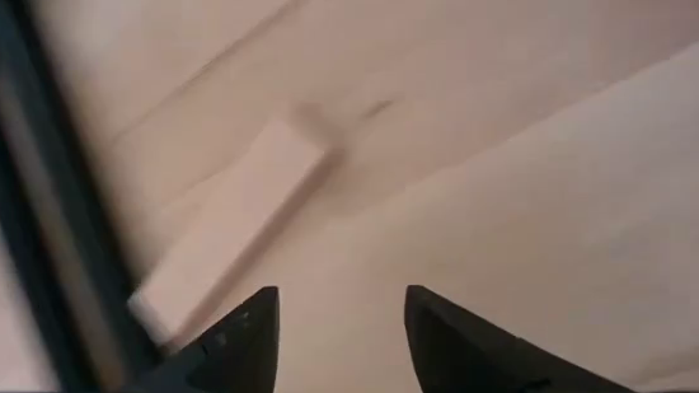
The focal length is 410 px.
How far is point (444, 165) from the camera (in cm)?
15.3
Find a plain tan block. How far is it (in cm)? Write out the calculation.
Location: (235, 221)
Endpoints: (204, 205), (257, 247)
Apparent size = √((257 − 204)² + (247 − 205)²) = 68 px
Actual size ≈ 3.0 cm
Distance = focal length × actual size / apparent size = 410 × 3.0 / 68 = 18.1 cm
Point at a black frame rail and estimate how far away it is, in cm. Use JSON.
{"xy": [76, 213], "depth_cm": 20.4}
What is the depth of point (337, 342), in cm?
17.5
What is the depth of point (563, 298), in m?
0.142
